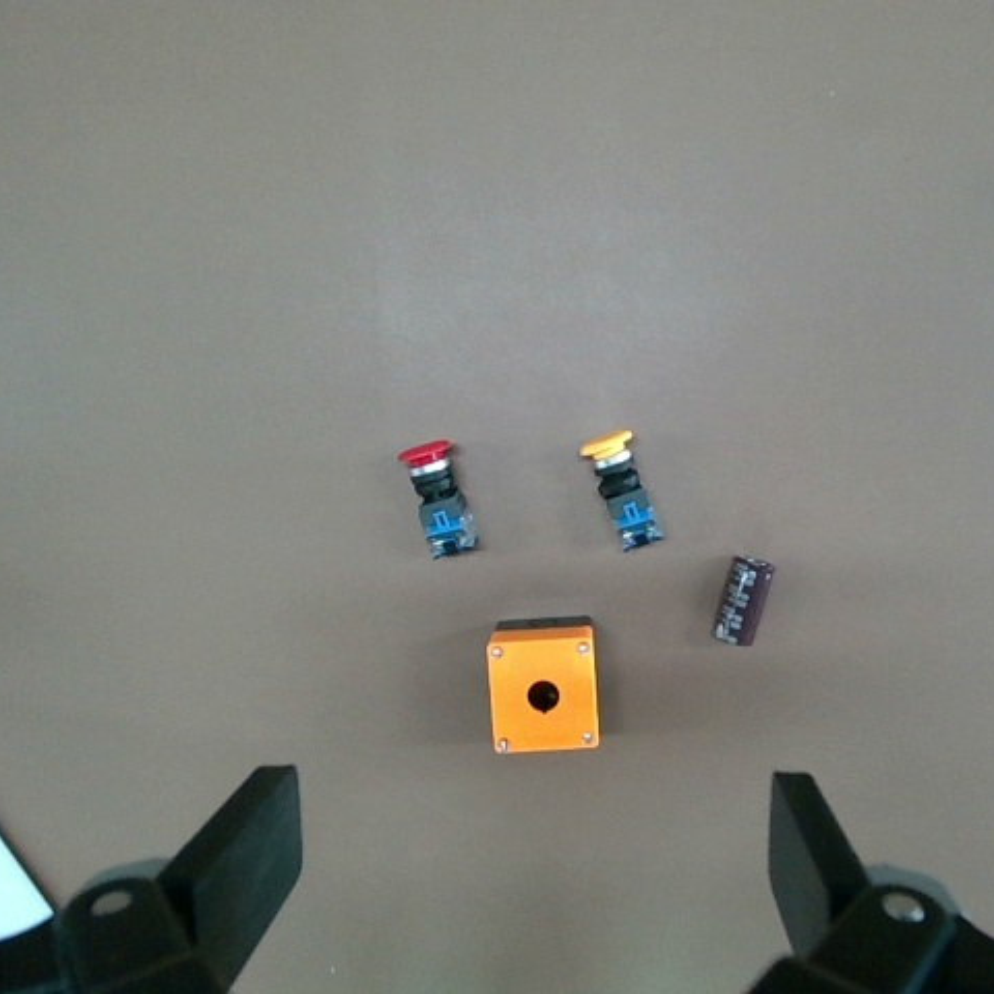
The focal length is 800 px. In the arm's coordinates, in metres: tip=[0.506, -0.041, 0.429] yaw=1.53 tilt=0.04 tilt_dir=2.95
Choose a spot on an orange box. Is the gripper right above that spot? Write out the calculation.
Orange box: pixel (541, 657)
Going straight down, the gripper lands at: (571, 536)
Offset right in the picture ≈ -0.020 m
Offset up in the picture ≈ -0.075 m
Picture right, in the arm's axes = (cos(yaw), sin(yaw)) = (cos(1.53), sin(1.53)) = (0.041, 0.999)
Picture up, in the arm's axes = (-sin(yaw), cos(yaw)) = (-0.999, 0.041)
Move = offset right × picture right + offset up × picture up = -0.020 × (0.041, 0.999) + (-0.075) × (-0.999, 0.041) = (0.074, -0.023) m
Target = tip + move = (0.506, -0.041) + (0.074, -0.023) = (0.580, -0.064) m
Length of the move = √(0.074² + (-0.023)²) = 0.077 m
Lined up (within 0.02 m)? 0.077 ≥ 0.02, so no
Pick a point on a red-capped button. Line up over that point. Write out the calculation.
Red-capped button: pixel (427, 454)
Going straight down, the gripper lands at: (571, 536)
Offset right in the picture ≈ -0.098 m
Offset up in the picture ≈ 0.062 m
Picture right, in the arm's axes = (cos(yaw), sin(yaw)) = (cos(1.53), sin(1.53)) = (0.041, 0.999)
Picture up, in the arm's axes = (-sin(yaw), cos(yaw)) = (-0.999, 0.041)
Move = offset right × picture right + offset up × picture up = -0.098 × (0.041, 0.999) + 0.062 × (-0.999, 0.041) = (-0.066, -0.095) m
Target = tip + move = (0.506, -0.041) + (-0.066, -0.095) = (0.440, -0.136) m
Length of the move = √((-0.066)² + (-0.095)²) = 0.116 m
Lined up before moving (within 0.02 m)? 0.116 ≥ 0.02, so no
